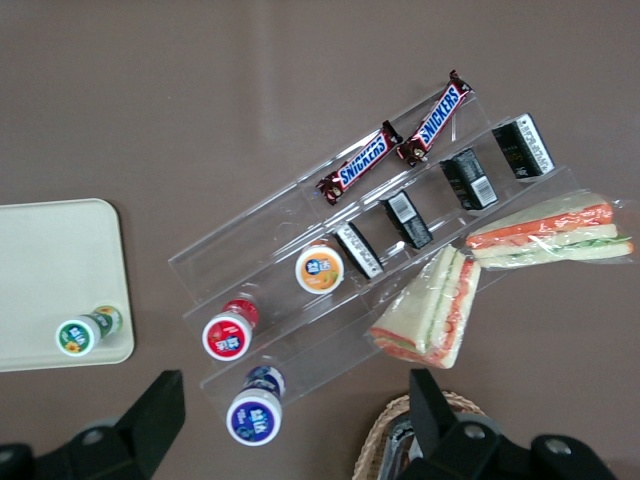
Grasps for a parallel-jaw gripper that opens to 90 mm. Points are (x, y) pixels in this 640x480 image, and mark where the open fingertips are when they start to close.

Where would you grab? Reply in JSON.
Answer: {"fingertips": [[75, 309], [100, 352]]}

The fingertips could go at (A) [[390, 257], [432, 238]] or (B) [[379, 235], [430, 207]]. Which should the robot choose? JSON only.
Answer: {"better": "B", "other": "blocked"}

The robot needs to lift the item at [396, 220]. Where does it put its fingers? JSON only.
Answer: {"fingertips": [[386, 229], [420, 207]]}

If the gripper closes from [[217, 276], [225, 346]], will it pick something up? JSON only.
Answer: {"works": false, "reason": "finger_hits_object"}

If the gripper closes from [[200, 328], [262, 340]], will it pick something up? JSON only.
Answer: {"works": true}

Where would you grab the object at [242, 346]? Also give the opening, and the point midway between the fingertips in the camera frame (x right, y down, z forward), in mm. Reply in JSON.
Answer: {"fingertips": [[207, 312], [257, 347]], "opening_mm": 76, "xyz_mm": [-114, 111, 478]}

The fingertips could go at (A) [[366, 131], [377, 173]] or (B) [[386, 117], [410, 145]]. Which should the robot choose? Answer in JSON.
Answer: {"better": "A", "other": "off_balance"}

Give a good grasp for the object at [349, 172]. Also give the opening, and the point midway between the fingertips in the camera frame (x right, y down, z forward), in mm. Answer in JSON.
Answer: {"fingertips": [[356, 146], [371, 174]], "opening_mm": 48, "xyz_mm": [60, -120, 576]}

